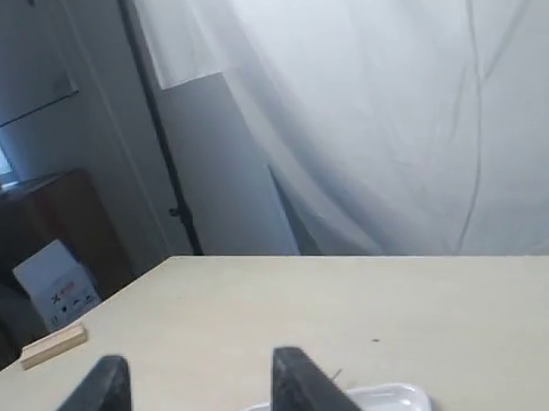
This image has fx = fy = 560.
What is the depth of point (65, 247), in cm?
195.9
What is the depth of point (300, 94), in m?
1.141
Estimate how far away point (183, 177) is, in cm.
177.6
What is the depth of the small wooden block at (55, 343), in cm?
92.8
